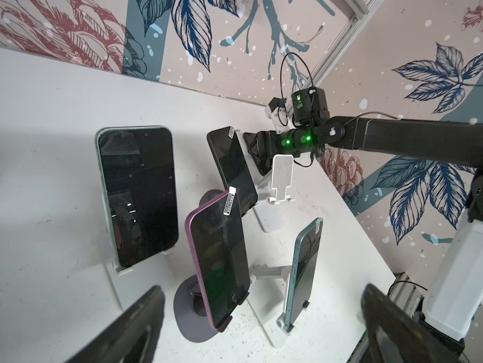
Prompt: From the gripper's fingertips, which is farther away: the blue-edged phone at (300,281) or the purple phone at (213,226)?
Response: The blue-edged phone.

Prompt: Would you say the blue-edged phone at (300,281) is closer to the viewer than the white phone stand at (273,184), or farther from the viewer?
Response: Closer.

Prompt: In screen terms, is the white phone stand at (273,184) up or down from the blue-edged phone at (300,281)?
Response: Up.

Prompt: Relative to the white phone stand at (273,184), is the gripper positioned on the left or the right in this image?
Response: Left.

